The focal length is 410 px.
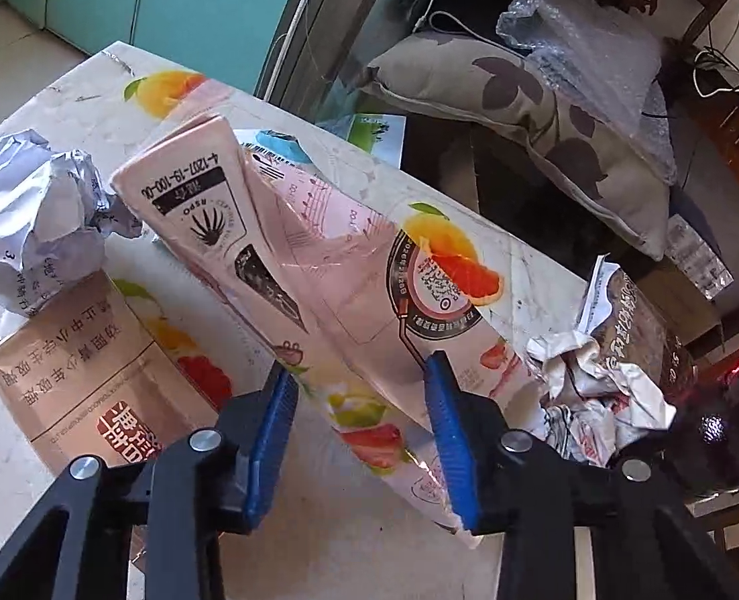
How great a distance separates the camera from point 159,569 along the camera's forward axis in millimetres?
46

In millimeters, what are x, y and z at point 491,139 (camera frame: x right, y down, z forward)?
(177, -228, 542)

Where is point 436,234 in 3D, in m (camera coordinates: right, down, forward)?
(0.038, -0.037, 0.230)

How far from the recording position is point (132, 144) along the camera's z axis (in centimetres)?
16.5

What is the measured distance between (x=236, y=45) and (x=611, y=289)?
0.672 metres

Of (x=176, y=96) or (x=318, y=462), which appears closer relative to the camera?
(x=318, y=462)

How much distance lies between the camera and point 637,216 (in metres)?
0.477

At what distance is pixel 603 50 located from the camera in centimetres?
44.7

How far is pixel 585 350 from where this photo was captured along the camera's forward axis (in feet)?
0.489

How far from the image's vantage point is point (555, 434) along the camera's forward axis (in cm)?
14.1

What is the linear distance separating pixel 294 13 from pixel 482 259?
0.279m

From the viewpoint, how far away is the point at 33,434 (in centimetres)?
8.3

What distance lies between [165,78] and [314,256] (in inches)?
7.09

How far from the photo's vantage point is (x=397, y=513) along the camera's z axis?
0.143 meters

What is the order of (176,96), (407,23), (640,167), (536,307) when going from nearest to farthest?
(176,96) < (536,307) < (640,167) < (407,23)

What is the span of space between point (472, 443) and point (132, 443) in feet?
0.292

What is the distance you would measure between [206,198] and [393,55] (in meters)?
0.496

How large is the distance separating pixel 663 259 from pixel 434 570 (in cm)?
87.4

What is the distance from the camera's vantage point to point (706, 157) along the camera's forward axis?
79.3 cm

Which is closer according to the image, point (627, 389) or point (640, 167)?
point (627, 389)

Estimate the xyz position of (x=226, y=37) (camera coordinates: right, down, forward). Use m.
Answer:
(-0.249, -0.449, 0.577)

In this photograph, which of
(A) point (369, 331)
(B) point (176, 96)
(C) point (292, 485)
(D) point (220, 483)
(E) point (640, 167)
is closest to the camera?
(D) point (220, 483)
